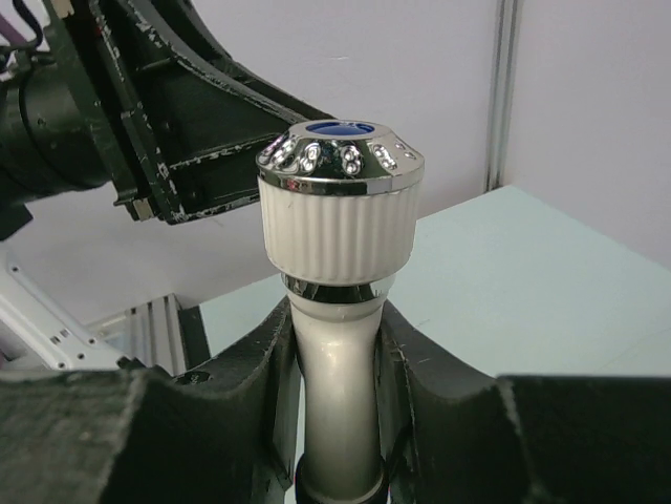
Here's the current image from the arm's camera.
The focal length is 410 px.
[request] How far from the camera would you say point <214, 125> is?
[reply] 16.8 centimeters
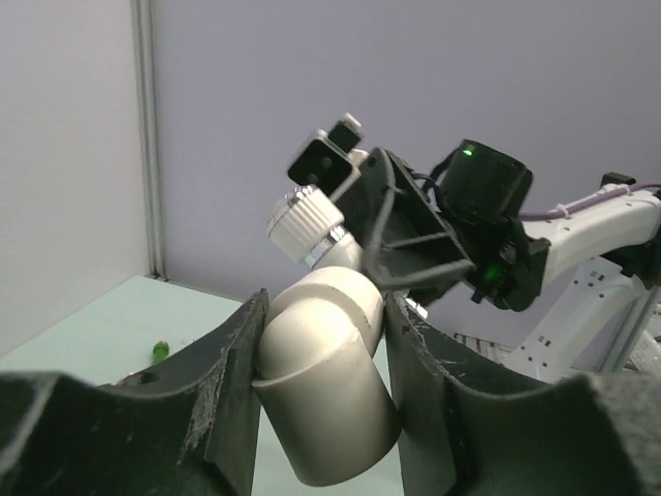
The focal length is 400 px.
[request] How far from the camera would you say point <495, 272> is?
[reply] 34.2 centimeters
